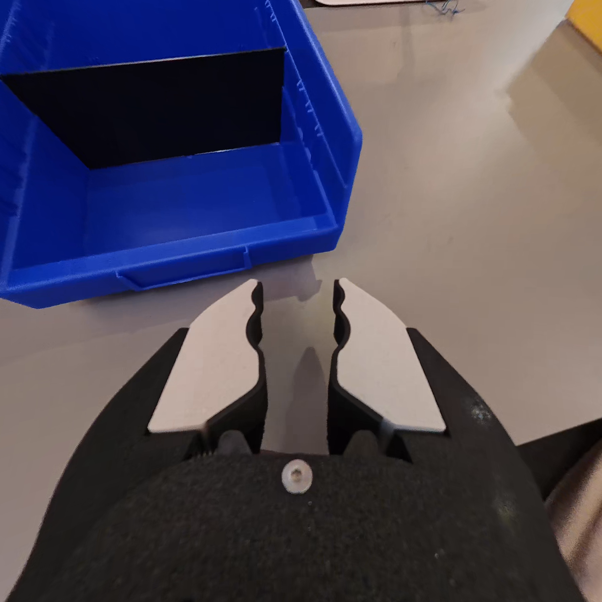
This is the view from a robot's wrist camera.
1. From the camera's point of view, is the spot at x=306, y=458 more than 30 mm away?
Yes
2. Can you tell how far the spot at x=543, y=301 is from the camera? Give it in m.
0.205
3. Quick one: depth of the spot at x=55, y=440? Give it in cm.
15.9
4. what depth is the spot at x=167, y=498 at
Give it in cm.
4.6
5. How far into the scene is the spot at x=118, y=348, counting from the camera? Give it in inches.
7.1
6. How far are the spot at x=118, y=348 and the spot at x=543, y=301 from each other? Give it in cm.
33.0
